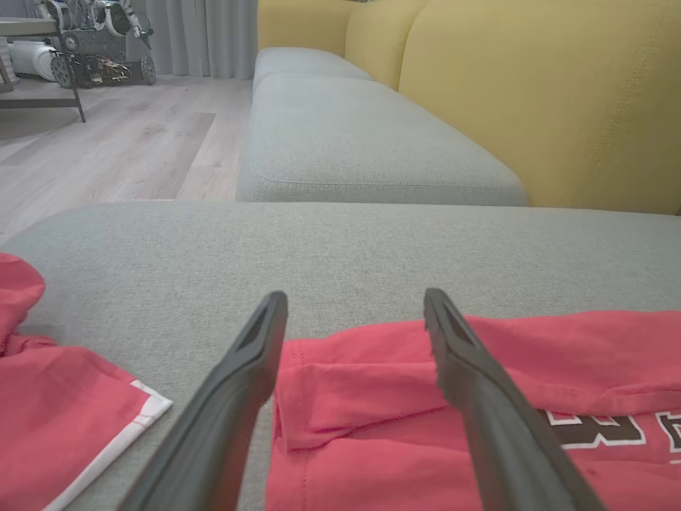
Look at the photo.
Which lies at a shorter distance from the camera: the surface at column 308, row 413 or the pale wooden floor seen at column 77, row 156? Reply in plain English. The surface at column 308, row 413, I think.
the surface at column 20, row 119 further from lens than the yellow backrest seen at column 573, row 100 yes
How far is the surface at column 248, row 239 from me, looking through this camera? Reply in plain English. 346 mm from the camera.
For this image, is the camera closer to the surface at column 441, row 72 or not, when compared with the surface at column 435, row 165? no
Which has more distance from the camera: the surface at column 572, row 420 or the surface at column 650, row 167? Reply in plain English. Looks like the surface at column 650, row 167.
